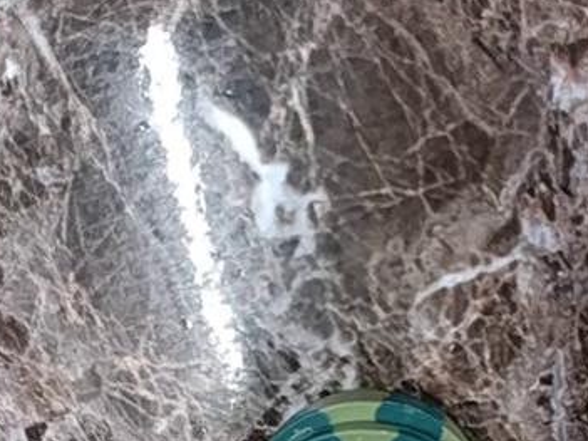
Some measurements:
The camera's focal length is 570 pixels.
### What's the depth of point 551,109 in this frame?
8.8 centimetres from the camera.

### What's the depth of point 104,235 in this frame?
10.2 centimetres from the camera.

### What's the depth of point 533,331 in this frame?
9.1 centimetres from the camera.

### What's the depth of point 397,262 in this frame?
9.4 centimetres from the camera.

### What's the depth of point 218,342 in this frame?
10.0 centimetres from the camera.

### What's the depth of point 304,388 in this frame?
9.8 centimetres from the camera.

